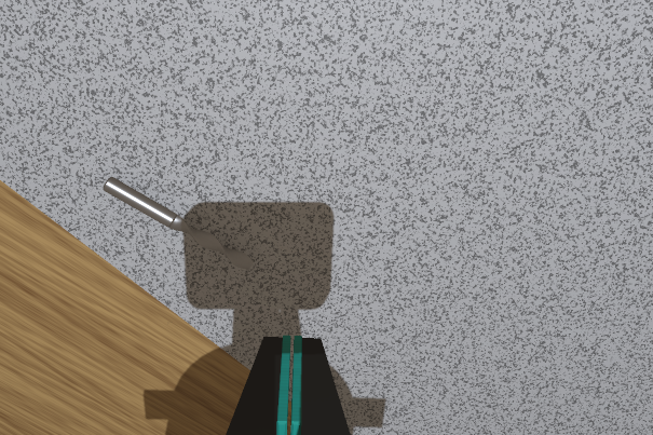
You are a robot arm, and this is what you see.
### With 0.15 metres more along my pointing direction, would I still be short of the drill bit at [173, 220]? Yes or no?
no

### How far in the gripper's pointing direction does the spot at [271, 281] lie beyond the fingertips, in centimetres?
9.5 centimetres

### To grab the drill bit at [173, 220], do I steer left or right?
left

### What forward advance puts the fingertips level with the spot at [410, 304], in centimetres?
9.4 centimetres

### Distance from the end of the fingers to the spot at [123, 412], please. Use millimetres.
184 millimetres

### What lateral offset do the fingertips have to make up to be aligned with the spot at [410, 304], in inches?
right 2.3 inches

